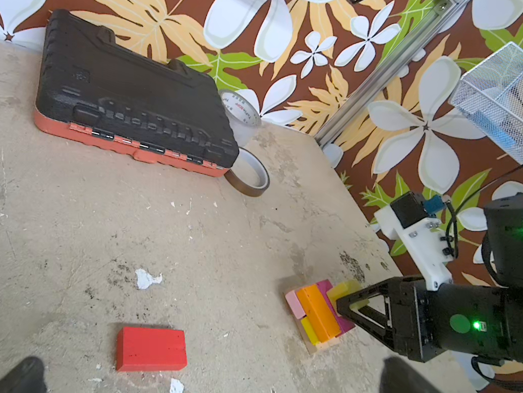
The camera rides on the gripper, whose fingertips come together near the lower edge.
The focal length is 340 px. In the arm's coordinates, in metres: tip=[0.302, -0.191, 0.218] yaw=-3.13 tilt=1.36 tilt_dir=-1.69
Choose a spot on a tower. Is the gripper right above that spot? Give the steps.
Tower: at (316, 314)
Where the gripper would land: below the image
Gap right in the image ≈ 0.241 m
Gap up in the image ≈ 0.167 m
Image right, in the arm's axes = (cos(yaw), sin(yaw)) = (cos(-3.13), sin(-3.13)) = (-1.000, -0.012)
Image up, in the arm's axes = (-sin(yaw), cos(yaw)) = (0.012, -1.000)
Move = gap right · image right + gap up · image up = 0.241 · (-1.000, -0.012) + 0.167 · (0.012, -1.000) = (-0.239, -0.170) m
Goal = tip + move = (0.302, -0.191) + (-0.239, -0.170) = (0.063, -0.361) m
Distance to move = √((-0.239)² + (-0.170)²) = 0.293 m
Lined up (within 0.02 m)? 0.293 ≥ 0.02, so no
